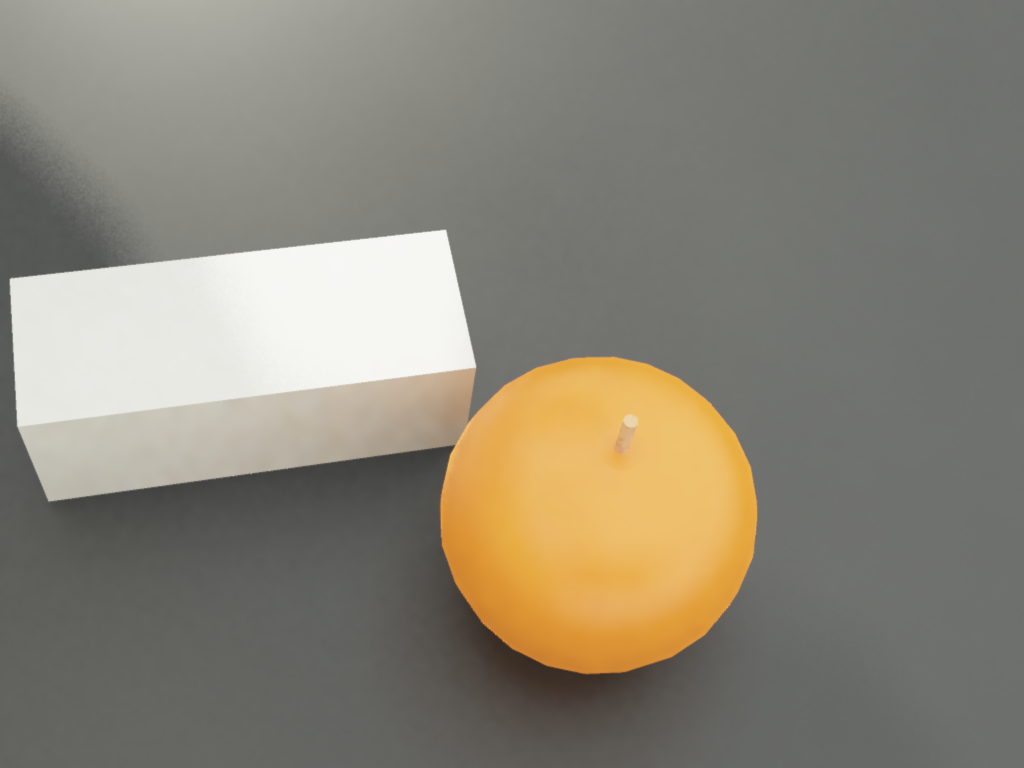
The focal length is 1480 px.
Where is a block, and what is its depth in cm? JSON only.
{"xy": [240, 363], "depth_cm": 28.4}
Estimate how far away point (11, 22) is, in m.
0.362
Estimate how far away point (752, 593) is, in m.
0.307
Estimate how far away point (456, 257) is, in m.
0.341
